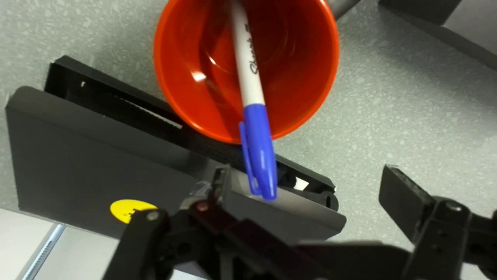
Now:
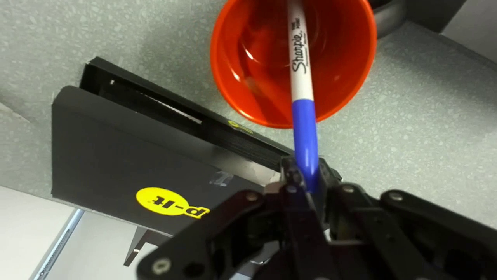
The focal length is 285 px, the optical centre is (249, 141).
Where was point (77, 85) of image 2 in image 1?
[40, 87]
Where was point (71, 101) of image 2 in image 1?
[27, 103]
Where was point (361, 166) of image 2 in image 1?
[355, 174]
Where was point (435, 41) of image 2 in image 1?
[433, 38]
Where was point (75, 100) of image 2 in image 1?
[31, 102]
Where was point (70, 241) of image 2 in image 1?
[53, 253]
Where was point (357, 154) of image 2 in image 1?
[351, 161]
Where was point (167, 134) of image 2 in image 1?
[140, 140]
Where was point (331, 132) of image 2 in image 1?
[322, 137]
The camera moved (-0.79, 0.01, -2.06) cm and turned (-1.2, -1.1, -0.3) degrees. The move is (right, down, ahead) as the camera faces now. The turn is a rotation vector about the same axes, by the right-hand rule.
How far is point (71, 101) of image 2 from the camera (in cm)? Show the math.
Match in image 1: (27, 103)
Lens distortion: small
Corrected for the turn = (27, 103) rotated by (1.2, 1.1, 0.3) degrees = (35, 96)
Disparity in x = 35 - 71 = -36 px
Pixels from centre = 35 - 249 = -214 px
Depth = (focal length * move right - pixels from centre * move ahead) / disparity = (285 * (-0.79) - (-214) * (-2.06)) / (-36) = (-225.15 - 440.84) / (-36) = -665.99 / (-36) = 18.5 cm
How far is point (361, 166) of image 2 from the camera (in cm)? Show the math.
Match in image 1: (355, 174)
Lens distortion: small
Corrected for the turn = (355, 174) rotated by (1.2, 1.1, 0.3) degrees = (361, 169)
Disparity in y = 169 - 166 = 3 px, too small to triangulate
Depth ~ 30.7 cm
